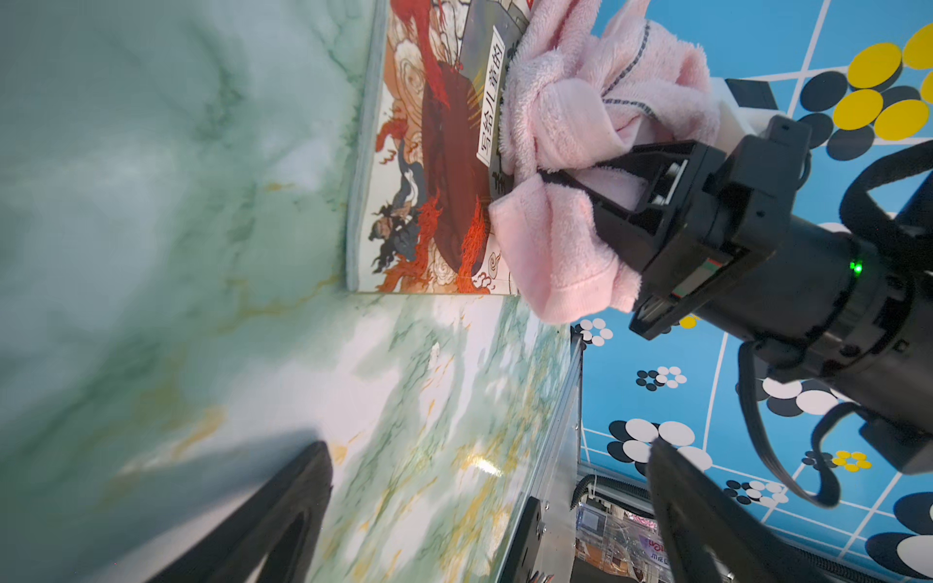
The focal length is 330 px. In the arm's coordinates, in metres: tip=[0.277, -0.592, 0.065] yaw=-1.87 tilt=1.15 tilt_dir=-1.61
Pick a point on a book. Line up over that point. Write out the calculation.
Book: pixel (429, 179)
Going straight down, the gripper lands at: (378, 420)
Offset right in the image ≈ 0.029 m
Offset up in the image ≈ 0.075 m
Image right, in the arm's axes = (cos(yaw), sin(yaw)) = (cos(-1.87), sin(-1.87)) = (-0.295, -0.956)
Image up, in the arm's axes = (-sin(yaw), cos(yaw)) = (0.956, -0.295)
Move = offset right × image right + offset up × image up = 0.029 × (-0.295, -0.956) + 0.075 × (0.956, -0.295) = (0.063, -0.050) m
Target = tip + move = (0.277, -0.592) + (0.063, -0.050) = (0.340, -0.642) m
Length of the move = √(0.063² + (-0.050)²) = 0.080 m
Lined up to begin with (within 0.02 m)? 0.080 ≥ 0.02, so no
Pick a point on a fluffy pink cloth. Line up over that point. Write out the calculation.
Fluffy pink cloth: pixel (597, 95)
Going straight down, the gripper lands at: (378, 420)
Offset right in the image ≈ 0.096 m
Offset up in the image ≈ 0.110 m
Image right, in the arm's axes = (cos(yaw), sin(yaw)) = (cos(-1.87), sin(-1.87)) = (-0.295, -0.956)
Image up, in the arm's axes = (-sin(yaw), cos(yaw)) = (0.956, -0.295)
Move = offset right × image right + offset up × image up = 0.096 × (-0.295, -0.956) + 0.110 × (0.956, -0.295) = (0.077, -0.124) m
Target = tip + move = (0.277, -0.592) + (0.077, -0.124) = (0.354, -0.716) m
Length of the move = √(0.077² + (-0.124)²) = 0.146 m
Lined up to begin with (within 0.02 m)? 0.146 ≥ 0.02, so no
